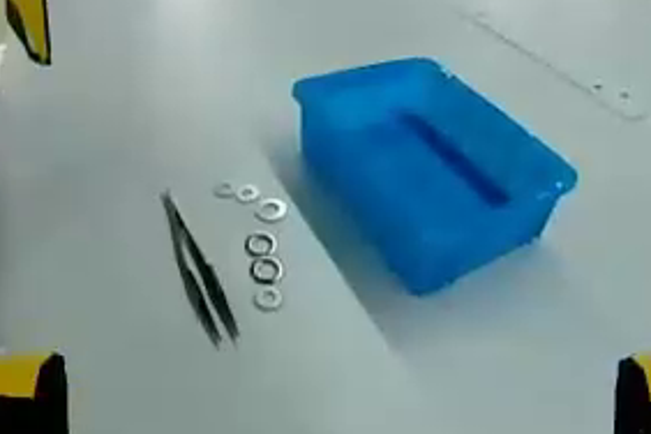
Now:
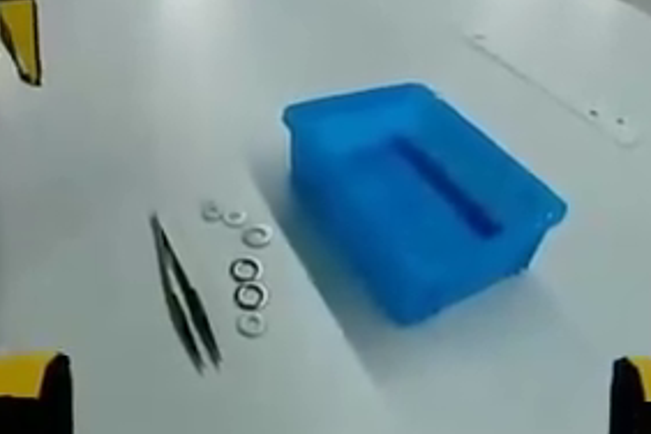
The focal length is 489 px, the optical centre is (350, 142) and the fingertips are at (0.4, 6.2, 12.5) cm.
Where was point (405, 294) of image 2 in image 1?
[419, 264]
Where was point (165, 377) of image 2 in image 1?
[179, 354]
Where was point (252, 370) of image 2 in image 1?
[268, 344]
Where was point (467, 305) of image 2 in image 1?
[480, 275]
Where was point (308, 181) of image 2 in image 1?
[319, 155]
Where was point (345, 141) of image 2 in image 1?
[355, 116]
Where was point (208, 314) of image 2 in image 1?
[224, 289]
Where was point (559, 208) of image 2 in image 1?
[570, 177]
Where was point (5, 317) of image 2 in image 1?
[16, 303]
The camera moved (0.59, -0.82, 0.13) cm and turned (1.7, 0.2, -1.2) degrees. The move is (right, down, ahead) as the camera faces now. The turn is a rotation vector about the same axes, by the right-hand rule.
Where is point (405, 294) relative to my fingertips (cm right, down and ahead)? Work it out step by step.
In image 1: (419, 264)
Lens distortion: too large to triangulate
Estimated depth ≈ 24.2 cm
Right of the camera ≈ 2.8 cm
Down from the camera ≈ 7.8 cm
Offset = (right, down, depth) - fingertips = (2.8, 7.8, 24.2) - (0.4, 6.2, 12.5) = (2.4, 1.6, 11.7) cm
If I closed now, would that point be between the fingertips? no
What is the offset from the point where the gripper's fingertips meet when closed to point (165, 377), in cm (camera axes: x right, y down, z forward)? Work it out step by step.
In image 1: (179, 354)
Lens distortion: too large to triangulate
Estimated depth ≈ 21.6 cm
Right of the camera ≈ -9.5 cm
Down from the camera ≈ 12.0 cm
Offset = (right, down, depth) - fingertips = (-9.5, 12.0, 21.6) - (0.4, 6.2, 12.5) = (-9.9, 5.8, 9.1) cm
If I closed now, would that point be between the fingertips? no
